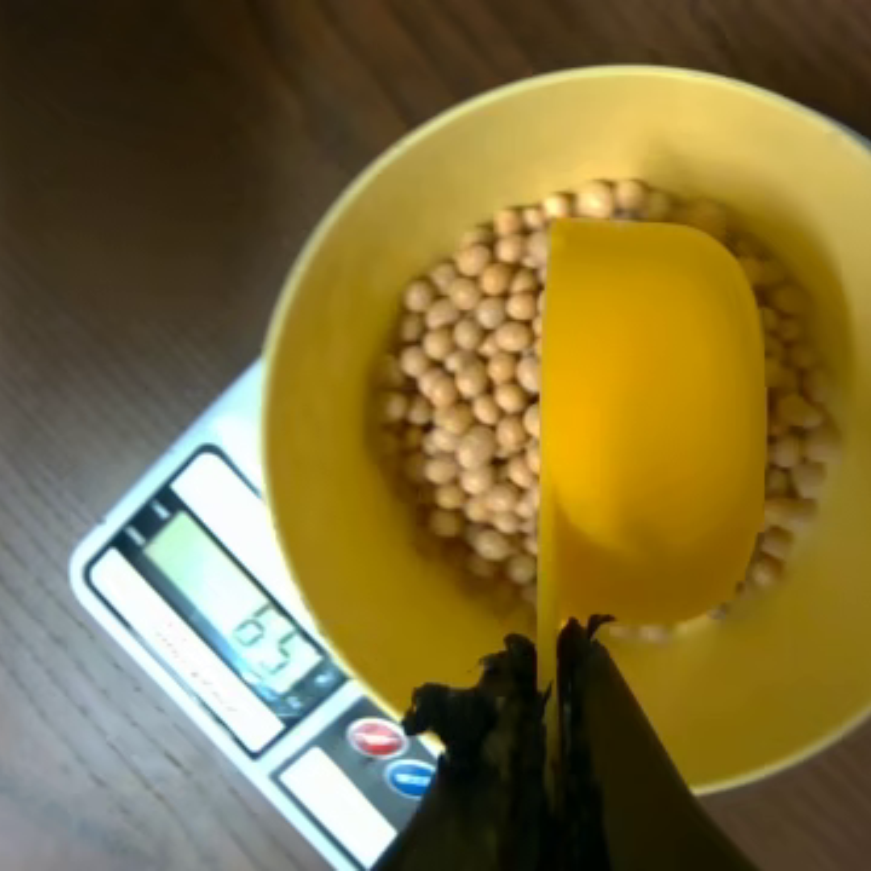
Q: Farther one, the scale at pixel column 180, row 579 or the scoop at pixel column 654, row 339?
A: the scale
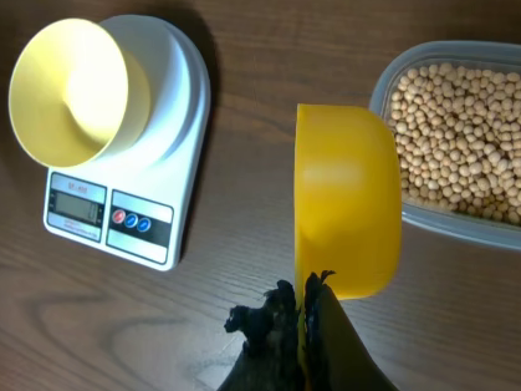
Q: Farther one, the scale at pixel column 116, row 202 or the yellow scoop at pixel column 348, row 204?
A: the scale
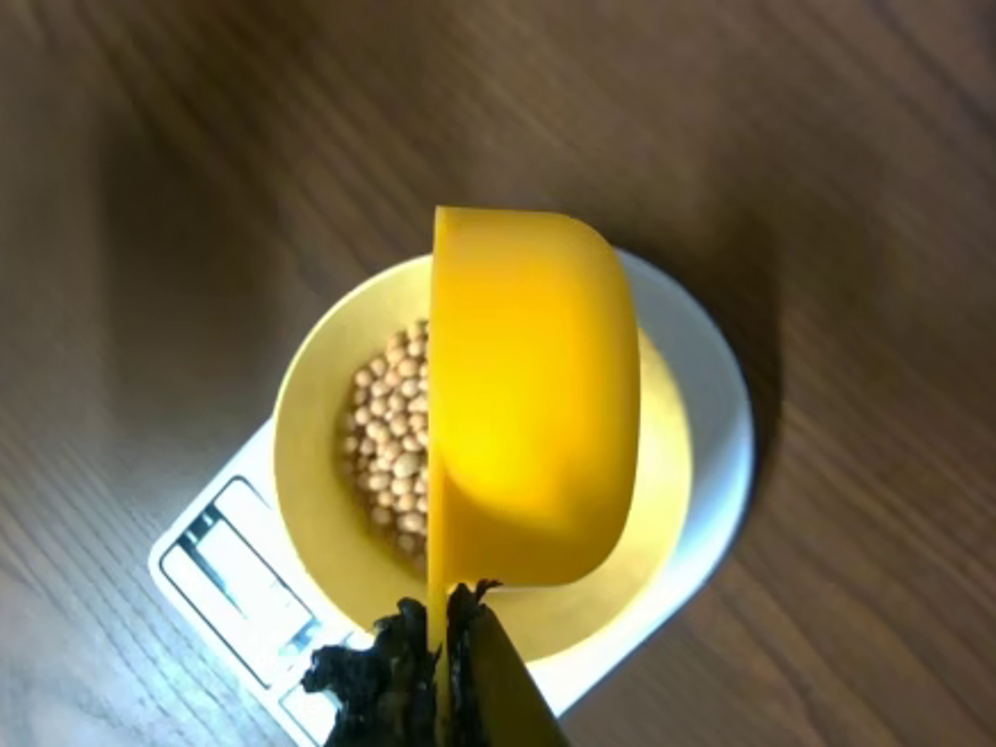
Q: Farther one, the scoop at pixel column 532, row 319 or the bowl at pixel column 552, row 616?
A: the bowl
